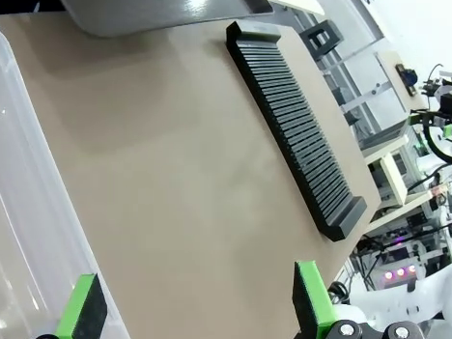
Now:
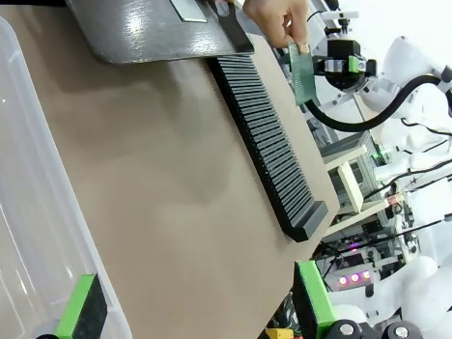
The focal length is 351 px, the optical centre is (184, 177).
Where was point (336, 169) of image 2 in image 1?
[378, 161]
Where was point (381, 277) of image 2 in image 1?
[427, 271]
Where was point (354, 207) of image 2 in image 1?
[398, 199]
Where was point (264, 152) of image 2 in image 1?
[295, 146]
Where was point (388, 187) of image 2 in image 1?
[432, 178]
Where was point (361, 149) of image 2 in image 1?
[403, 139]
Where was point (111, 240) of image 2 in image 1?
[128, 247]
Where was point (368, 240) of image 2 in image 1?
[413, 234]
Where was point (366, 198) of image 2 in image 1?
[410, 190]
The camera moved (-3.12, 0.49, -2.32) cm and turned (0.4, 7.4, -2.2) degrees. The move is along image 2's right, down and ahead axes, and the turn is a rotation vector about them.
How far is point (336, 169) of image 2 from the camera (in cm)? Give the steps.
Same point in image 1: (378, 161)
Lens distortion: too large to triangulate
Estimated depth ~ 209.0 cm
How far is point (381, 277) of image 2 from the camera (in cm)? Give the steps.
Same point in image 1: (427, 271)
Lens distortion: too large to triangulate
Estimated depth ~ 246.9 cm
